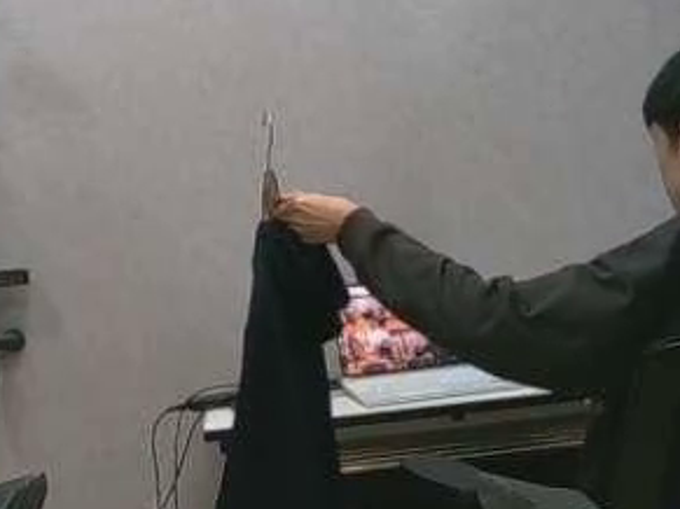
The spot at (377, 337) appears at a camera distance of 2.17m.
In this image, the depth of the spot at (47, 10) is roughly 2.30m.
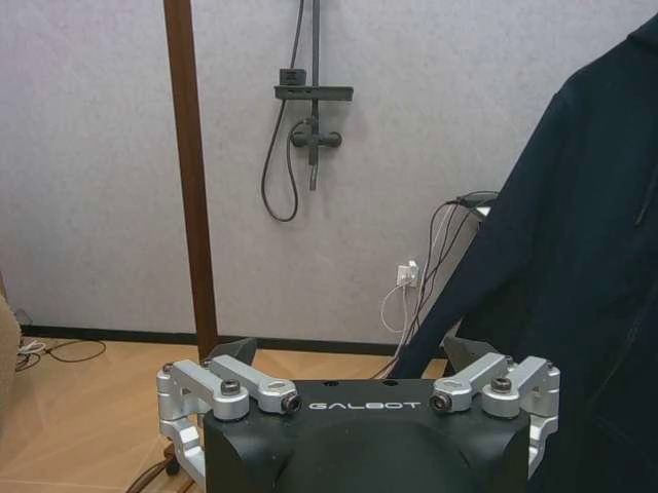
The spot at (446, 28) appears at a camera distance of 1.41m.
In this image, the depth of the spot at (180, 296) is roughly 1.79m.
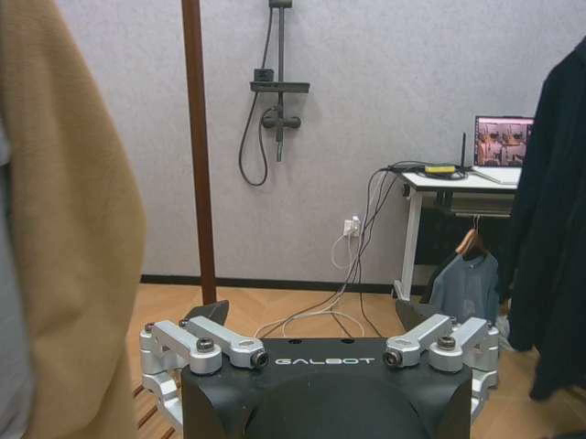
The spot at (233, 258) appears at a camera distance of 2.03m.
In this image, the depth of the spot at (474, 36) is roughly 1.64m.
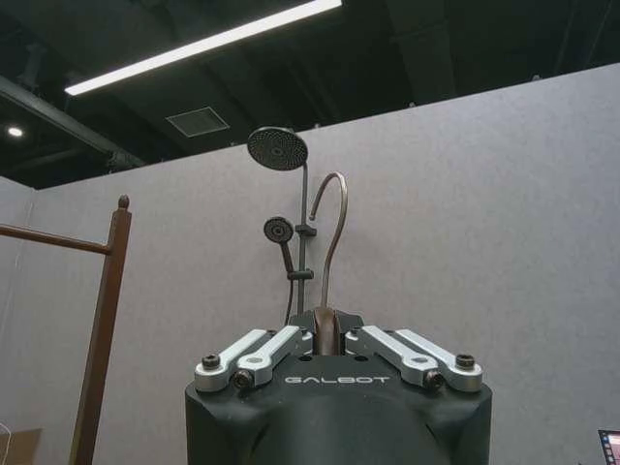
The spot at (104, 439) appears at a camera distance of 1.70m.
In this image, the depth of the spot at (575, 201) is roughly 1.24m.
